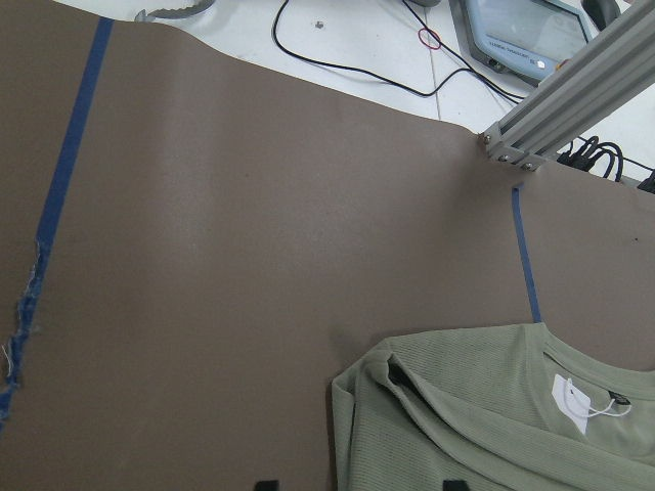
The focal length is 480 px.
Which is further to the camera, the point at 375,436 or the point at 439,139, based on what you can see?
the point at 439,139

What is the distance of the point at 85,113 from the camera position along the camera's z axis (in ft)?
1.096

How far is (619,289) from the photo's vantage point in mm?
501

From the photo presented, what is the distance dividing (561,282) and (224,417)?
34.9 centimetres

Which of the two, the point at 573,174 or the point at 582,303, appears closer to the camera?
the point at 582,303

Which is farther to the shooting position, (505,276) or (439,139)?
(439,139)

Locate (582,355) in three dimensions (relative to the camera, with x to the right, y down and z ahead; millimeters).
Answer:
(235, 99, 438)

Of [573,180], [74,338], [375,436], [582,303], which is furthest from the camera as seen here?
[573,180]

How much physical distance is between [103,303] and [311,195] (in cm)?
17.4

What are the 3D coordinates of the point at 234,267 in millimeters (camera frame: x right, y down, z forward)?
(-65, 13, 332)

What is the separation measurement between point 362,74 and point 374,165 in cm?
26.3

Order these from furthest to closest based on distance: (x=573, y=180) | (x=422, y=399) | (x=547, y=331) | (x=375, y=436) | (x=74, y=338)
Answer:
(x=573, y=180)
(x=547, y=331)
(x=422, y=399)
(x=375, y=436)
(x=74, y=338)

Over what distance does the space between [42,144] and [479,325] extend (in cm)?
35.4

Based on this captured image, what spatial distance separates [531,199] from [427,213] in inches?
5.69

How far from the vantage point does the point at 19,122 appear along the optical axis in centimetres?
31.2

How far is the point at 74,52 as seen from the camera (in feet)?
1.148

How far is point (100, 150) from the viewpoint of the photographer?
32.7cm

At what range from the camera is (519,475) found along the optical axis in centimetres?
35.6

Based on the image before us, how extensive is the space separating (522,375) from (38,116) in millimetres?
416

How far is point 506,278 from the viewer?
438 mm

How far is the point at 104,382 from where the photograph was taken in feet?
0.886

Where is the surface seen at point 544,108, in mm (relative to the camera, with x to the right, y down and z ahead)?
(196, -126, 430)

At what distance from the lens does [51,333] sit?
0.270m
